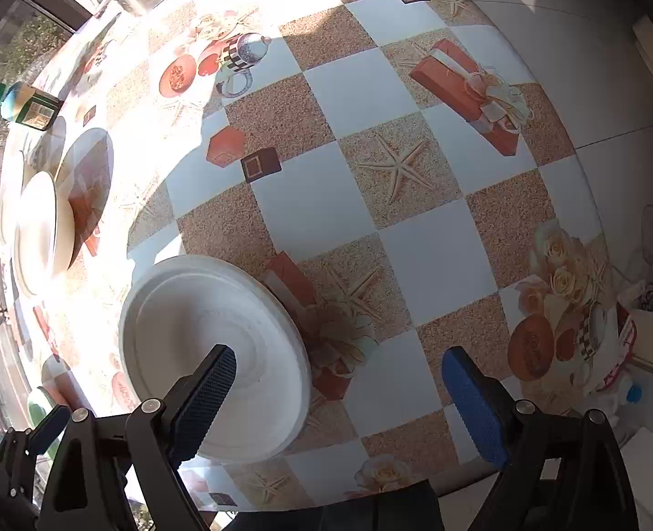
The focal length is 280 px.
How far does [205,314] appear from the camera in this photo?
165 millimetres

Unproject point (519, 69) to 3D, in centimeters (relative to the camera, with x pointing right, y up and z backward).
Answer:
(15.3, 16.0, -14.4)

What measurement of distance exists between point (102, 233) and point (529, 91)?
1.221 feet

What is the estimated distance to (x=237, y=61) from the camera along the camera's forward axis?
0.17m

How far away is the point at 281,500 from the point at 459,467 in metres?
0.15

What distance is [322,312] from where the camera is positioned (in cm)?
17.1

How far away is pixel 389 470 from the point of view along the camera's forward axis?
6.68 inches

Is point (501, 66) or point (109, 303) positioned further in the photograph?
point (109, 303)

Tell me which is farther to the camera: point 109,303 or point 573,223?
point 109,303

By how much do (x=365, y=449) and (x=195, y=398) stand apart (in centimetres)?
14.9

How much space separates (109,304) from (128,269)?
0.04 meters

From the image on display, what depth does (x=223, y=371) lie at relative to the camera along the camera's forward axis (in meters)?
0.10

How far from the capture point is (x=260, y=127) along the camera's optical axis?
6.72 inches

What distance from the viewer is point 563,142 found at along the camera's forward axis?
144 millimetres

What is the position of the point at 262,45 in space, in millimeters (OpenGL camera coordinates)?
(-53, 174, -168)

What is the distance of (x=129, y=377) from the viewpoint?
134 millimetres

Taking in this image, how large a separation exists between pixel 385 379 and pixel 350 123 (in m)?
0.17

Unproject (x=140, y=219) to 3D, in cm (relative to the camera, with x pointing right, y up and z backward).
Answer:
(-14.5, 3.6, -18.2)

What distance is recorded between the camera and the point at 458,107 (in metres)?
0.15

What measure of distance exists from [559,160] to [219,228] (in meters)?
0.25
